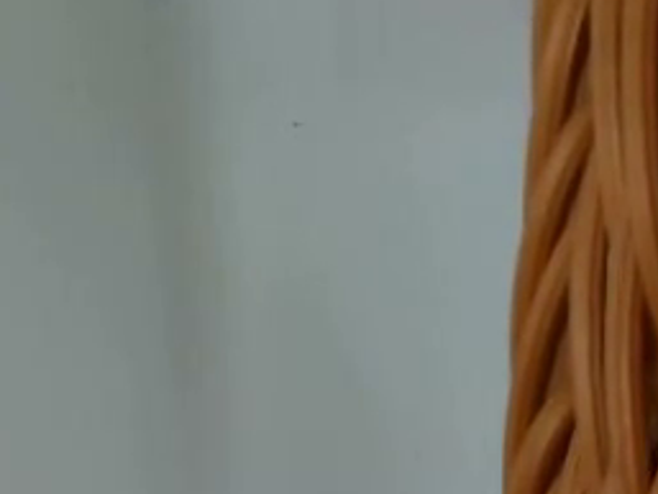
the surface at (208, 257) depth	35.8 cm.
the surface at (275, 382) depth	37.1 cm.
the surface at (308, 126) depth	37.3 cm.
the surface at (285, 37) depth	36.7 cm.
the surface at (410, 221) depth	39.3 cm.
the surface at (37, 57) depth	32.8 cm.
